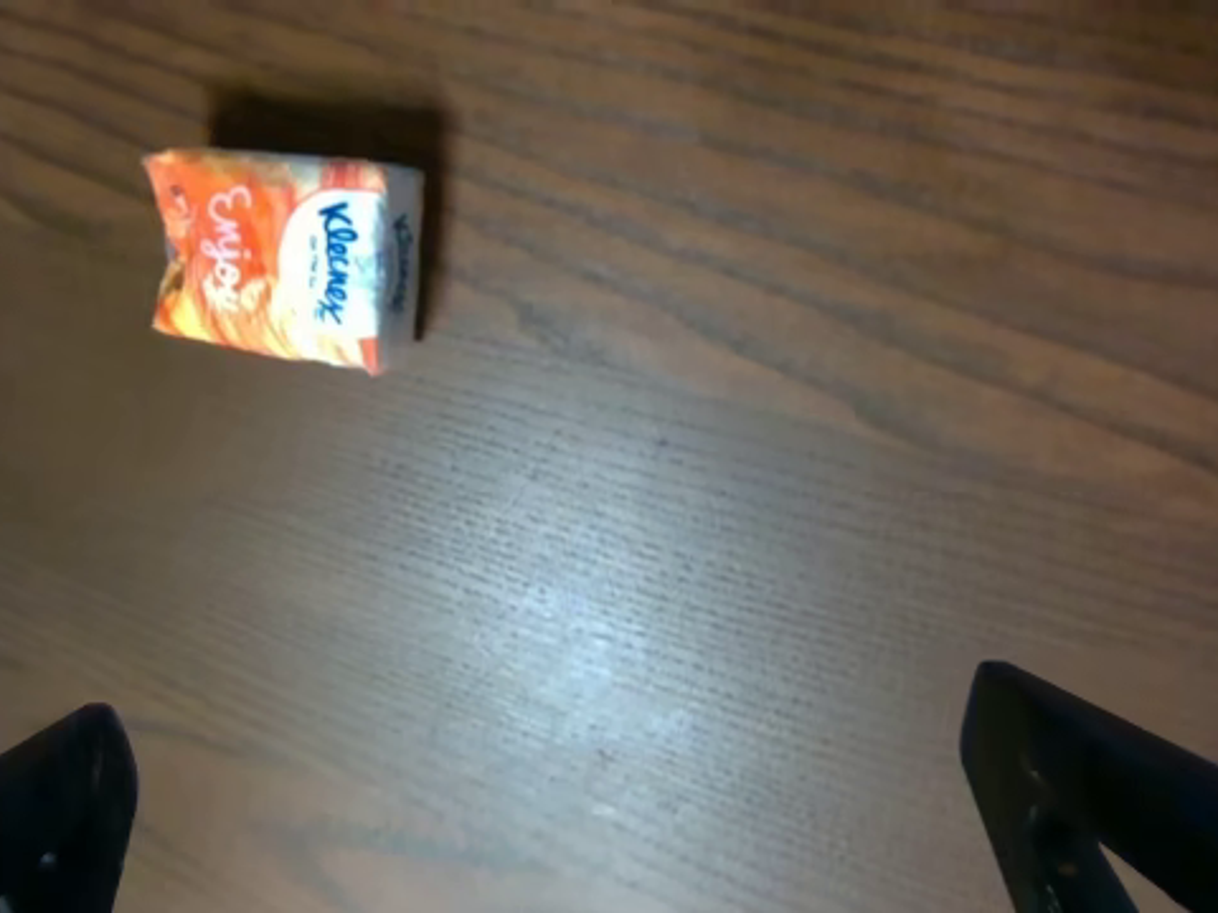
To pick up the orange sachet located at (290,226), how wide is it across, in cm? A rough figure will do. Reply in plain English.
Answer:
The orange sachet located at (290,226) measures 5 cm across.
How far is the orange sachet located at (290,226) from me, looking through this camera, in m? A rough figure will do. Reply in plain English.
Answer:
Along the camera's viewing axis, the orange sachet located at (290,226) is 0.20 m out.
